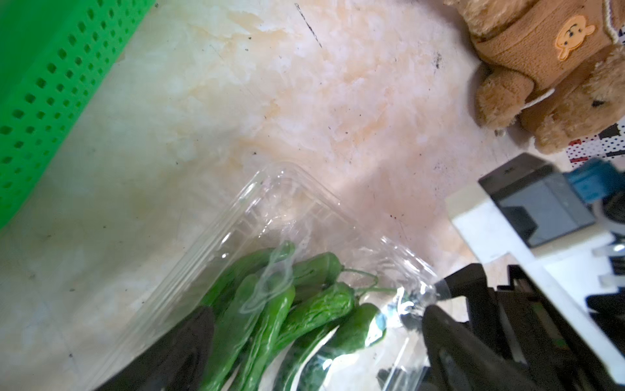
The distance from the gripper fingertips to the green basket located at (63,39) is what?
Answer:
roughly 16.2 cm
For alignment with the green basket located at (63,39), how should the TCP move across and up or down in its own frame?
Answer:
11.4 cm to the left; 10.1 cm up
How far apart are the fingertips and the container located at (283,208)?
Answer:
roughly 9.5 cm
